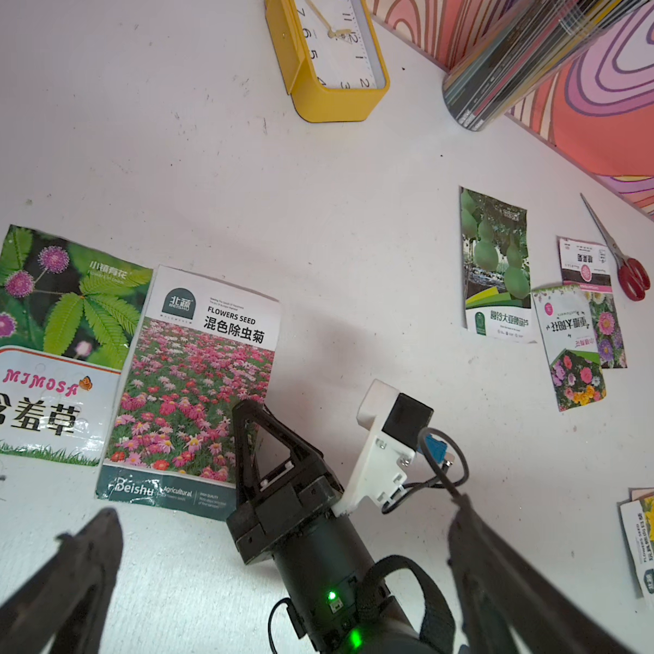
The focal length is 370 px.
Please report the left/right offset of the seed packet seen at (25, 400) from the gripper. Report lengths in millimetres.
Best guess: 176 millimetres left.
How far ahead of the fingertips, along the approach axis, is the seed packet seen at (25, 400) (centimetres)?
14.1 centimetres forward.
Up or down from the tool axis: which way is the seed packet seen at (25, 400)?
Move down.
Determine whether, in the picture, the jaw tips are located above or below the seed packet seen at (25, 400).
The jaw tips appear below the seed packet seen at (25, 400) in the picture.
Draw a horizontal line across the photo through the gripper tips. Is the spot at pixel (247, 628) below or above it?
In the photo, the spot at pixel (247, 628) is below the gripper tips.
